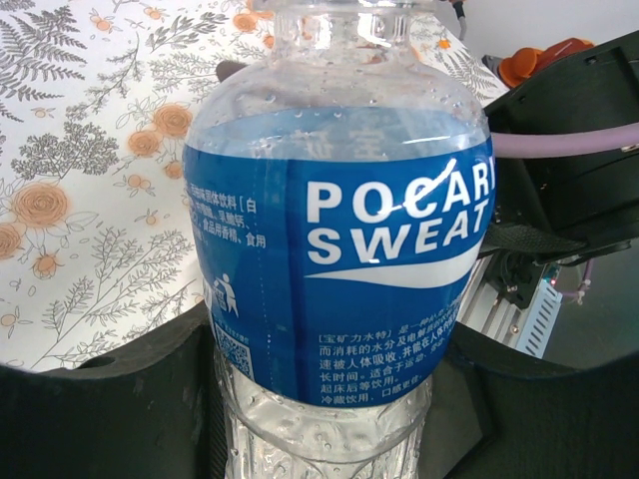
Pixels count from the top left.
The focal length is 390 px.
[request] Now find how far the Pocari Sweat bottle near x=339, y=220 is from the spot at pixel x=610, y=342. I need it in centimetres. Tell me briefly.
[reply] Roughly 64.5 cm in a straight line.
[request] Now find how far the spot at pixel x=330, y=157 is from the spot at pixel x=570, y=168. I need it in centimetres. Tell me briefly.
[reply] Roughly 15.1 cm in a straight line.
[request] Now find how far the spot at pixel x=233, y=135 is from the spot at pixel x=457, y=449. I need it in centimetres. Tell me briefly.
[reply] Roughly 7.6 cm in a straight line.
